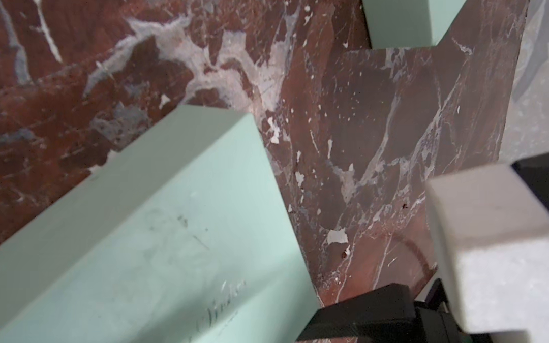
nearest to cam (the surface at (23, 69)|the surface at (226, 88)) = surface at (23, 69)
depth of the surface at (323, 203) (cm) = 20.3
the surface at (109, 33) z distance from camera (cm) = 10.2
the surface at (49, 97) or the surface at (66, 302) farther away = surface at (49, 97)
distance from camera to the surface at (258, 55) (cm) = 14.7
true distance the surface at (109, 33) to the surface at (323, 203) (cm) = 13.8
